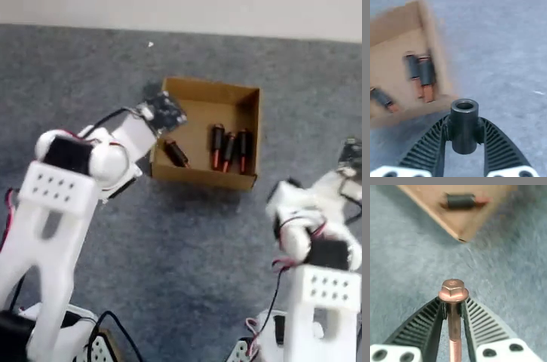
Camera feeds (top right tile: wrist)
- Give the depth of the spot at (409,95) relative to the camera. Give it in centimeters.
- 25.9 cm
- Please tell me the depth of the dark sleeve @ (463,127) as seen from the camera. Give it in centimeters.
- 11.1 cm
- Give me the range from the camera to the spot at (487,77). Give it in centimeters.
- 23.0 cm
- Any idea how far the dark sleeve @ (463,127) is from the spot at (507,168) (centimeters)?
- 4.2 cm
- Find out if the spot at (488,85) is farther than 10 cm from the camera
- Yes
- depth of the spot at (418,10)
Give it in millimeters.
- 254 mm
